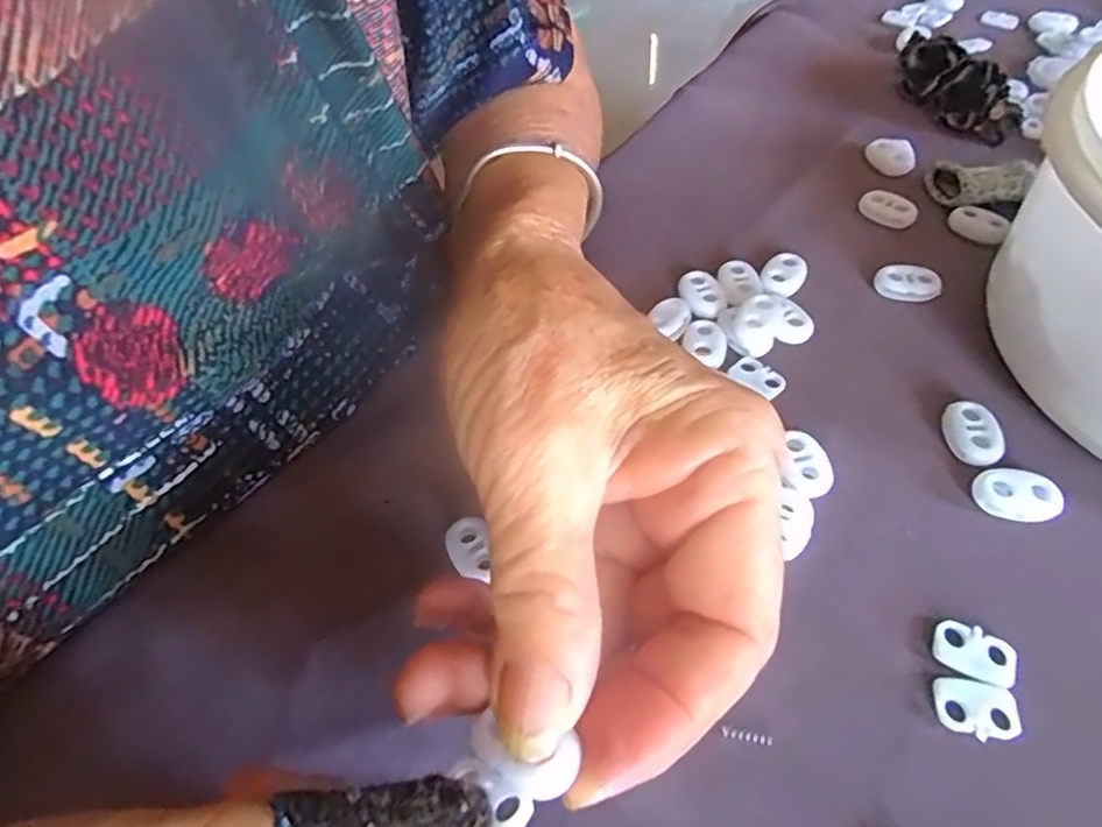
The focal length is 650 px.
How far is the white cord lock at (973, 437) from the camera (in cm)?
20.2
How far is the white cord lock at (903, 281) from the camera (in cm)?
24.2
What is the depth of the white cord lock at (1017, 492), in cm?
18.8
